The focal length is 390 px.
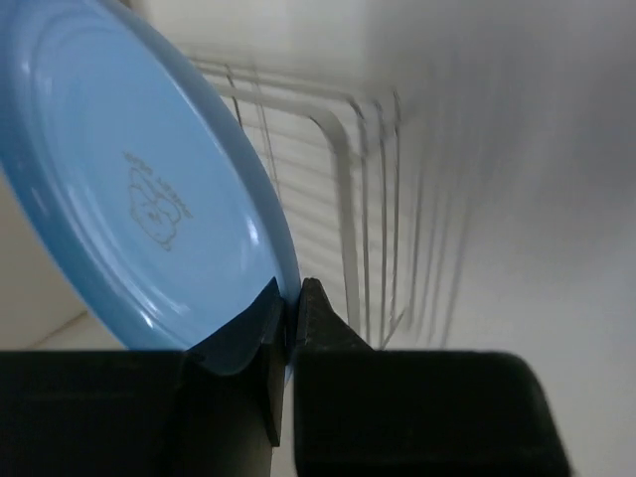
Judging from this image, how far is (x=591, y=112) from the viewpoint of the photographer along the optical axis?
0.696 ft

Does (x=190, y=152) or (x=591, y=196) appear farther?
(x=591, y=196)

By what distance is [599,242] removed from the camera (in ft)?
0.815

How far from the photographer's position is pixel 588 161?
22.7 centimetres

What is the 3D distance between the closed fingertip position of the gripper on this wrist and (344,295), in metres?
0.384

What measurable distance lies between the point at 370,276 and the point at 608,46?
1.013 feet

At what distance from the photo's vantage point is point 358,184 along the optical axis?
0.377 meters

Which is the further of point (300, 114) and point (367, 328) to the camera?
point (367, 328)

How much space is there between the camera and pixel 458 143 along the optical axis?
28.0 centimetres

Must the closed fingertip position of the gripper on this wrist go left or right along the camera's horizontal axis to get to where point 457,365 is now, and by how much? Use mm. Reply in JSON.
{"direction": "right", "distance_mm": 18}

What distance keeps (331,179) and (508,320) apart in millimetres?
212

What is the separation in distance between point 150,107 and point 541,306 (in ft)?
1.022

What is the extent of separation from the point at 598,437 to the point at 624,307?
0.533 feet

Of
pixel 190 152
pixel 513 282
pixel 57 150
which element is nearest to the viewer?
pixel 190 152

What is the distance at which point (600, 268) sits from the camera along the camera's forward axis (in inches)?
10.13

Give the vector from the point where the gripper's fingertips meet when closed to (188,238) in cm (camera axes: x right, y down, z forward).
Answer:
(-5.1, -1.9, 3.1)

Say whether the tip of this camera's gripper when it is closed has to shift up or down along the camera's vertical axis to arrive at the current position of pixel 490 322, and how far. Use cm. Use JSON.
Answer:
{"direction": "down", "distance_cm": 5.8}

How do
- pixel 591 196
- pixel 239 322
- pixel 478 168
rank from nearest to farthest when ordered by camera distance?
1. pixel 239 322
2. pixel 591 196
3. pixel 478 168

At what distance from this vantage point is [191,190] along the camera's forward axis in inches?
6.25

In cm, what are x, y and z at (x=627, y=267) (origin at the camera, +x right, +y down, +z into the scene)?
(20.1, 1.6, 24.5)

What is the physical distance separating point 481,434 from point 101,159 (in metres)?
0.204

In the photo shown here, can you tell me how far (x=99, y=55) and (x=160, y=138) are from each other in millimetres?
37

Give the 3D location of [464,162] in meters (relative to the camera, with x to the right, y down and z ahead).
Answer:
(0.113, -0.059, 0.285)

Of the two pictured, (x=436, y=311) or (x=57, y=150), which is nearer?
(x=57, y=150)

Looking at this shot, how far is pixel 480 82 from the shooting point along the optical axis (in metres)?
0.245

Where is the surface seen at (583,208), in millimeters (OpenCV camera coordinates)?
(172, -22, 243)

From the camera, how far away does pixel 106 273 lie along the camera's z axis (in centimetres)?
23.8
